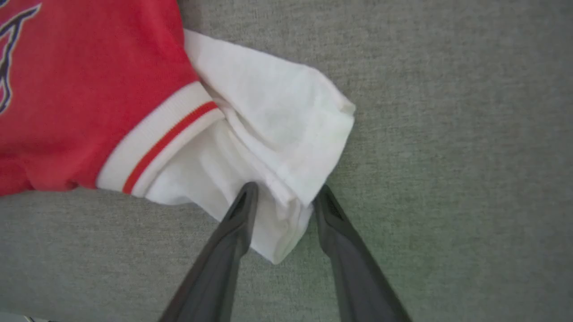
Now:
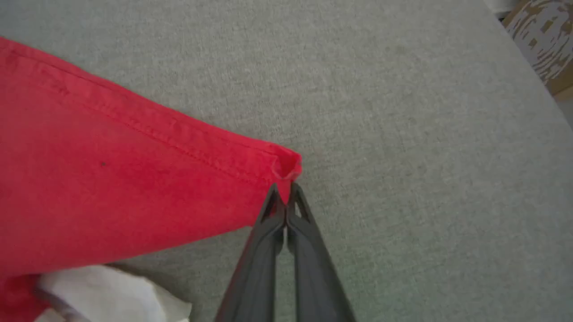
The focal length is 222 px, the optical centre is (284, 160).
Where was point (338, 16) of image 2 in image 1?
out of view
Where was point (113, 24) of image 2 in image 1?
out of view
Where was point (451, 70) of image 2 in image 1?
out of view
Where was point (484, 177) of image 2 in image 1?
out of view
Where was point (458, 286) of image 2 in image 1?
out of view
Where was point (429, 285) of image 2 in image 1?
out of view
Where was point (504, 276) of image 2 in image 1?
out of view
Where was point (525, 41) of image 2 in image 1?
out of view
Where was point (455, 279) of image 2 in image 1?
out of view
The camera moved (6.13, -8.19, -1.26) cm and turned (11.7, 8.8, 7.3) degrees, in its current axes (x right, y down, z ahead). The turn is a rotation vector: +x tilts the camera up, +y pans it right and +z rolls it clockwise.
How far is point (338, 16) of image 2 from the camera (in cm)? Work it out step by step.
Same point in image 1: out of view, so can't triangulate
Depth by eye ≈ 17.3 cm
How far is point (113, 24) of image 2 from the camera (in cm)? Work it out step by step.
Same point in image 1: out of view, so can't triangulate
Depth by eye ≈ 16.6 cm
